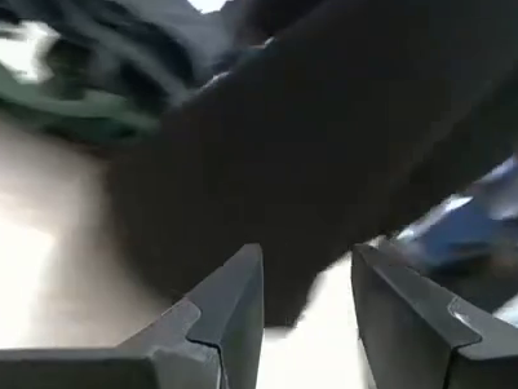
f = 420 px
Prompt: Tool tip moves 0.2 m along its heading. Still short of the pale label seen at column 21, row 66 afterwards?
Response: Yes

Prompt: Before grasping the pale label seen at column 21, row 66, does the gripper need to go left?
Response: Yes

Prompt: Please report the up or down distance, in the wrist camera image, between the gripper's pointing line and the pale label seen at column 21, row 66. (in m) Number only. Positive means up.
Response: 0.036

